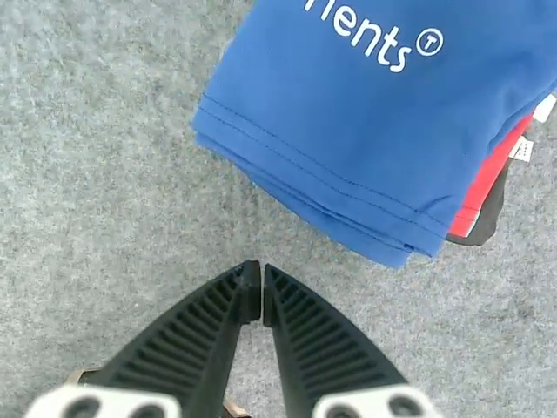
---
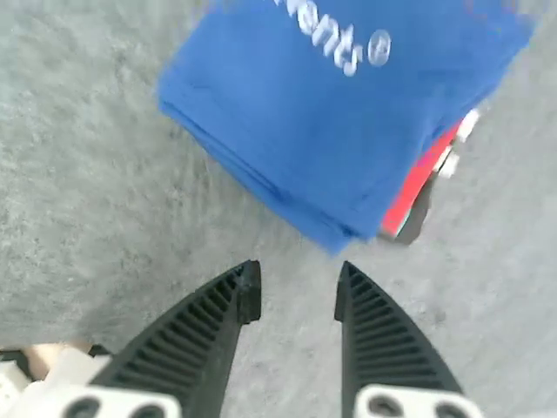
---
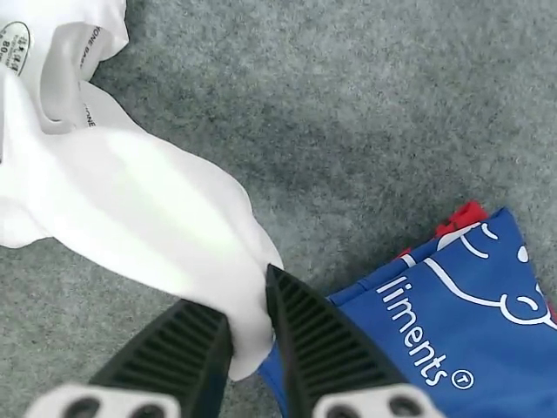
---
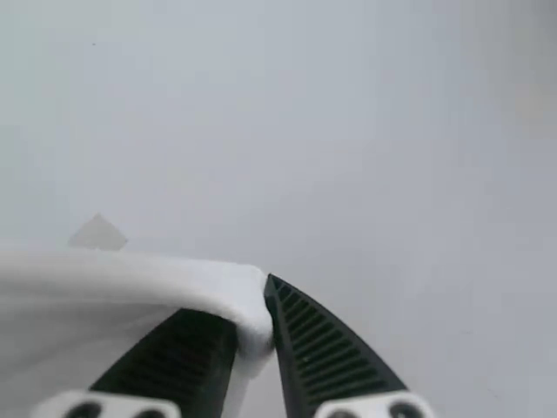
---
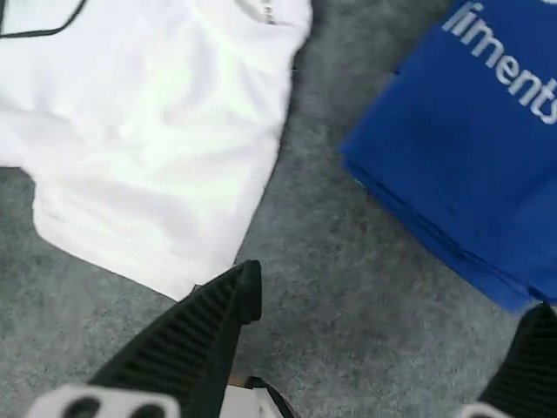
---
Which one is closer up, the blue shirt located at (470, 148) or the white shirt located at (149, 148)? The blue shirt.
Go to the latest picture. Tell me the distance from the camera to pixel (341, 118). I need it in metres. Around 0.247 m.
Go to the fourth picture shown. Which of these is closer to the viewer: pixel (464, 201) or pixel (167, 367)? Pixel (167, 367).
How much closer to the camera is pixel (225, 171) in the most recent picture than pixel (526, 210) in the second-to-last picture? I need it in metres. 0.159 m.
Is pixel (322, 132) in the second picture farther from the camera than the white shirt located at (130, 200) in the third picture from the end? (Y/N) Y.
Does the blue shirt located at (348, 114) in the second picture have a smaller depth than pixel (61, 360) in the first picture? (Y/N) Y.
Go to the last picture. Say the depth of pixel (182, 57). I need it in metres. Around 0.237 m.
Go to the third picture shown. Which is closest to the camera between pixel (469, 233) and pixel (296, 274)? Pixel (469, 233).
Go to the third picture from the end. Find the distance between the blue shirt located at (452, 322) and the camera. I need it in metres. Around 0.234 m.
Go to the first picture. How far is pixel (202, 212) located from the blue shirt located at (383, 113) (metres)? Around 0.129 m.
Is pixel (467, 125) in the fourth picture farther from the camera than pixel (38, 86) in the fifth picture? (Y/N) Y.
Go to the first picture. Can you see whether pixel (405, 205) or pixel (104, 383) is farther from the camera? Pixel (405, 205).
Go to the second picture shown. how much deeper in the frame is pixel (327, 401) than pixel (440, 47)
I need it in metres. Around 0.096 m.
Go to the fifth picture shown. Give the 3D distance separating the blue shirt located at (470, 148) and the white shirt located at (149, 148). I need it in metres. Around 0.184 m.
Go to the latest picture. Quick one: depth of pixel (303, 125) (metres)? Around 0.247 m.
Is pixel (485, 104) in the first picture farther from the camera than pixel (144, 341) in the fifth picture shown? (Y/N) Y.
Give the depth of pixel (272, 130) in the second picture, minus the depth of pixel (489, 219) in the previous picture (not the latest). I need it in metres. -0.172 m.
